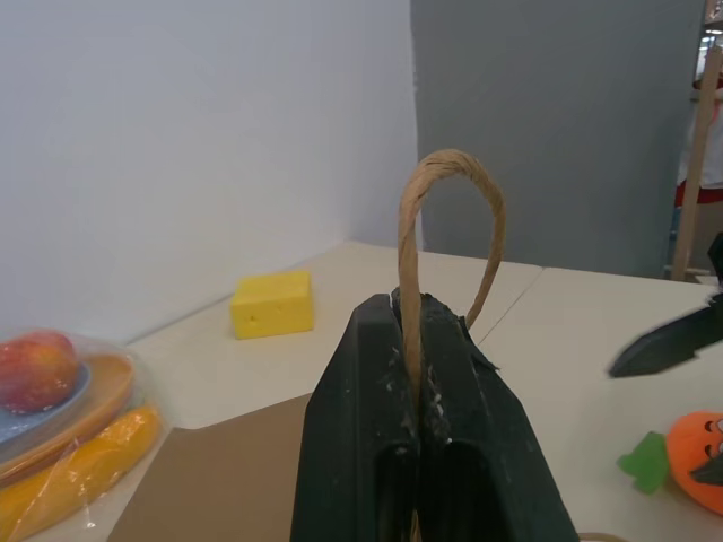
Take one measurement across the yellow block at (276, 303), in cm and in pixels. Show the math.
True span ≈ 10.0 cm
Edge pixels: (230, 310), (311, 299)
Apparent span = √((311 − 230)² + (310 − 299)²) = 82 px
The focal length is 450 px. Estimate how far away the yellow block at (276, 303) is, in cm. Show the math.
Depth = focal length × true span / apparent span = 450 × 10.0 / 82 = 54.9 cm
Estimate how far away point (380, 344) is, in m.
0.069
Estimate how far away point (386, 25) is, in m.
0.848
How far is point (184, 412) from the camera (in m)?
0.435
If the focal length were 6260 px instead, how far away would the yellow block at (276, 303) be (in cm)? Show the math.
Depth = focal length × true span / apparent span = 6260 × 10.0 / 82 = 763.4 cm
